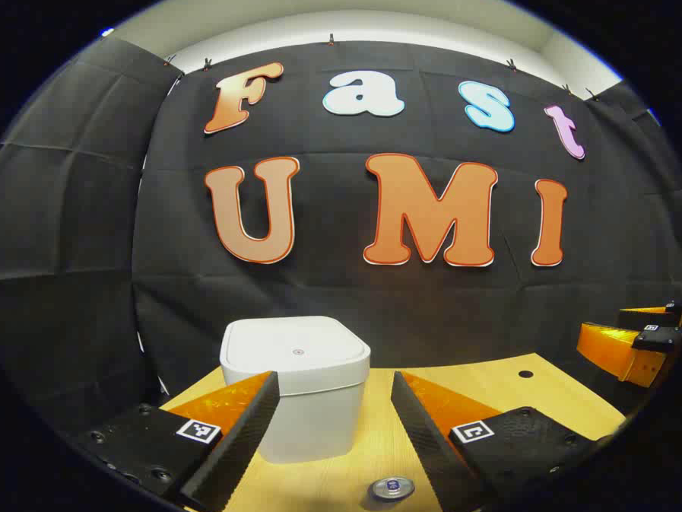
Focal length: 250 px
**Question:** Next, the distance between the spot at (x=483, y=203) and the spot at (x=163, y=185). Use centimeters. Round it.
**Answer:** 98 centimeters

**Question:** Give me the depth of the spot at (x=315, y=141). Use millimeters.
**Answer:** 606 millimeters

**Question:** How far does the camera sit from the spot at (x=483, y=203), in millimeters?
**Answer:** 564 millimeters

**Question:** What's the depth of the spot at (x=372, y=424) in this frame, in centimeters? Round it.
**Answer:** 44 centimeters

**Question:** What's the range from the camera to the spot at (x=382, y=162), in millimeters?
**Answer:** 576 millimeters

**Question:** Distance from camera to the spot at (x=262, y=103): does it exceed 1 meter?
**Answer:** No

